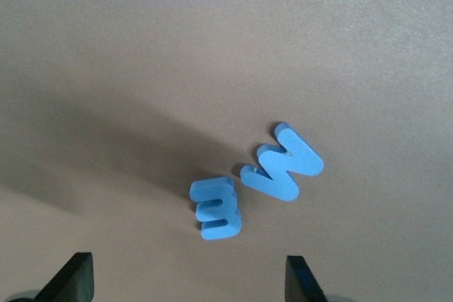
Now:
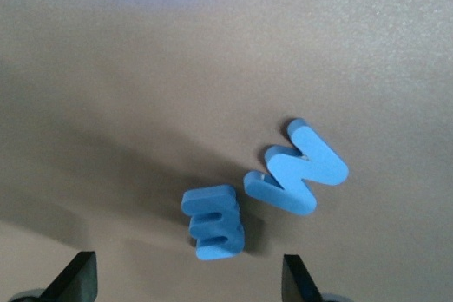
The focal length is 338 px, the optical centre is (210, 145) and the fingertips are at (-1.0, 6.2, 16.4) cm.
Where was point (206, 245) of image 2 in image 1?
[210, 227]
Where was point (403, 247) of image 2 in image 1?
[376, 230]
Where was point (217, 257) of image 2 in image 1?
[219, 237]
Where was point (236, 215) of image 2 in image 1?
[234, 201]
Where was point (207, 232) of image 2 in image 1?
[210, 216]
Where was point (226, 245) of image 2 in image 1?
[226, 227]
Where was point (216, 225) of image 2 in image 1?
[218, 209]
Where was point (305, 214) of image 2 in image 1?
[290, 200]
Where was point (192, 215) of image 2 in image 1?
[198, 202]
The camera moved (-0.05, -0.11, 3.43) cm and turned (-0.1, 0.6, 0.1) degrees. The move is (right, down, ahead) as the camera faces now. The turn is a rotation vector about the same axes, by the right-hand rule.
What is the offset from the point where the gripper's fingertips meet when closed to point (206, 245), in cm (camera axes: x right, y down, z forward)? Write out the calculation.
In image 1: (210, 227)
Lens distortion: small
Corrected for the turn = (210, 227) rotated by (0.1, -0.6, -0.1) degrees = (207, 226)
Shift in y = 226 − 245 = -19 px
Pixels from centre = 226 − 145 = 81 px
Depth = (focal length × move down − pixels from centre × move ahead) / shift = (338 × (-0.11) − 81 × 3.43) / (-19) = (-37.18 − 277.83) / (-19) = -315.01 / (-19) = 16.6 cm
Right of the camera = (x − centre x) × depth / focal length = (206 − 210) × 16.6 / 338 = -0.2 cm
Down from the camera = (y − centre y) × depth / focal length = (245 − 145) × 16.6 / 338 = 4.9 cm
From the fingertips = (right, down, depth) − fingertips = (-0.2, 4.9, 16.6) − (-1.0, 6.2, 16.4) = (0.8, -1.3, 0.2) cm
Between the fingers? maybe
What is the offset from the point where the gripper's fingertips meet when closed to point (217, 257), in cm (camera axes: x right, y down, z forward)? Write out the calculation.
In image 1: (219, 237)
Lens distortion: small
Corrected for the turn = (219, 237) rotated by (0.1, -0.6, -0.1) degrees = (216, 236)
Shift in y = 236 − 257 = -21 px
Pixels from centre = 236 − 145 = 91 px
Depth = (focal length × move down − pixels from centre × move ahead) / shift = (338 × (-0.11) − 91 × 3.43) / (-21) = (-37.18 − 312.13) / (-21) = -349.31 / (-21) = 16.6 cm
Right of the camera = (x − centre x) × depth / focal length = (217 − 210) × 16.6 / 338 = 0.3 cm
Down from the camera = (y − centre y) × depth / focal length = (257 − 145) × 16.6 / 338 = 5.5 cm
From the fingertips = (right, down, depth) − fingertips = (0.3, 5.5, 16.6) − (-1.0, 6.2, 16.4) = (1.3, -0.7, 0.2) cm
Between the fingers? yes
